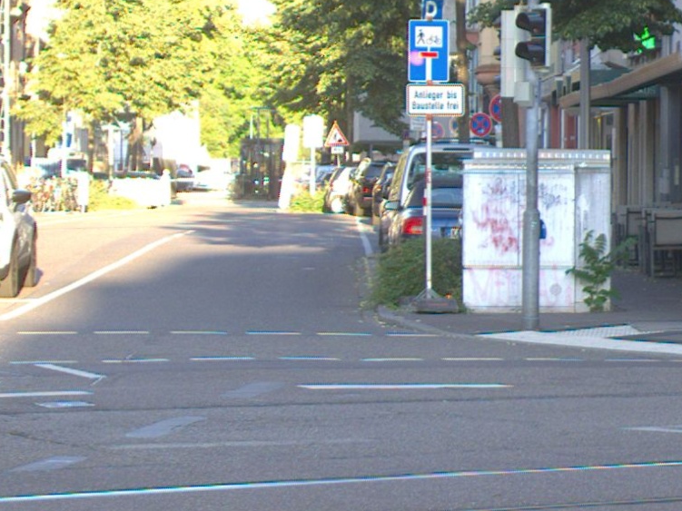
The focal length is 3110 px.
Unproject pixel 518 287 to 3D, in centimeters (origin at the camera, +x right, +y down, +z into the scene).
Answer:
(180, 32, 3139)

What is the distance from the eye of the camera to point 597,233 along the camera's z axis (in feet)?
103

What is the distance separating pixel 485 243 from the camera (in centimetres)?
3434

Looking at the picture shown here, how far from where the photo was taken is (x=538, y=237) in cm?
3138

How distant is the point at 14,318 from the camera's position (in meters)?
29.4

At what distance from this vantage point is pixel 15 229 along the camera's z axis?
33365 millimetres

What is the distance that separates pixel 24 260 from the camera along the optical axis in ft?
109

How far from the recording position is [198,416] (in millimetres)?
18479

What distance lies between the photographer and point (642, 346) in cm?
2721

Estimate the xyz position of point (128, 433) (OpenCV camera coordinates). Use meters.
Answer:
(-1.14, 0.95, 16.81)

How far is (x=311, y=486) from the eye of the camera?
1422 cm
